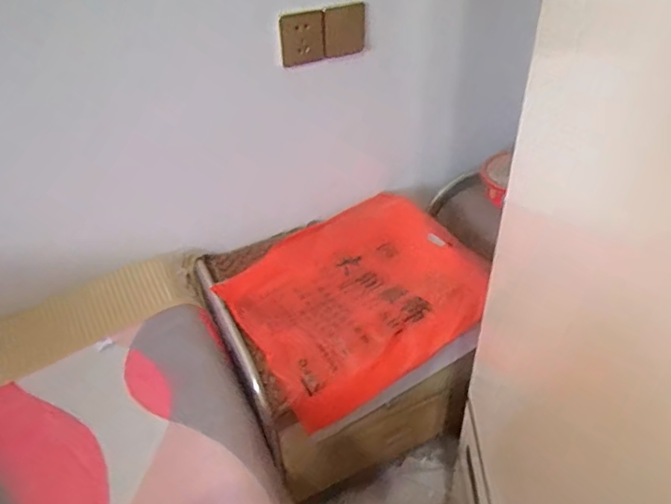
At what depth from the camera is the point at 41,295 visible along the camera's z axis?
992 mm

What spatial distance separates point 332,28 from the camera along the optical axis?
97.1 cm

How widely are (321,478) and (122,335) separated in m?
0.46

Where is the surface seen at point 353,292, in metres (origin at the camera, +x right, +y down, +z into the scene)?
(0.035, 0.077, 0.990)

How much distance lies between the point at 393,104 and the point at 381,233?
0.989 feet

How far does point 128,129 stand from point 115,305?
1.415 ft

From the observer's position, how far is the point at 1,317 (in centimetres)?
92.2

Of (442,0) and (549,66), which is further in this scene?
(442,0)

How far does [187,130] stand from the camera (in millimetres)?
846

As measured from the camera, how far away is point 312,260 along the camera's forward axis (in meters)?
1.06

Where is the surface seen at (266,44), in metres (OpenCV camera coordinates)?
(-0.123, -0.370, 0.928)

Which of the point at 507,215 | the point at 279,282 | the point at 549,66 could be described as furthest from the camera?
the point at 279,282

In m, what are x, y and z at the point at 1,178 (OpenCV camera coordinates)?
(-0.390, -0.086, 0.606)

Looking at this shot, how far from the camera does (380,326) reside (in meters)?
0.91

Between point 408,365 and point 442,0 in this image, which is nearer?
point 408,365

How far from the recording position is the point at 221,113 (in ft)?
2.96

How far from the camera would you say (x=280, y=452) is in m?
0.88

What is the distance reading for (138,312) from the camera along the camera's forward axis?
1.04 metres

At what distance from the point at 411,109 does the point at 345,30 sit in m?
0.27

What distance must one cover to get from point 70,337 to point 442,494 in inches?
32.35

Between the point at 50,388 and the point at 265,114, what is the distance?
1.990ft

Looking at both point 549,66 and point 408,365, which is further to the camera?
point 408,365

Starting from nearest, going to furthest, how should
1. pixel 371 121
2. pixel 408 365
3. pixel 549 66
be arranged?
pixel 549 66 → pixel 408 365 → pixel 371 121
